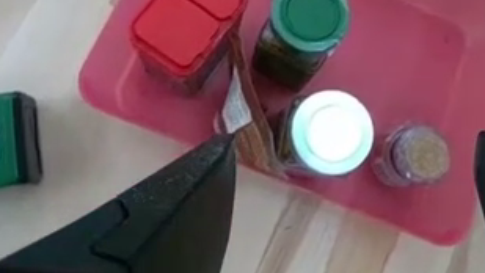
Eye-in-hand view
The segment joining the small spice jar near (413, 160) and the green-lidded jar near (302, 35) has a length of 4.6 inches.
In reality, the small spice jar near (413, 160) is 1.9 inches wide.
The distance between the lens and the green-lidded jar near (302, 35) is 10.9 inches.
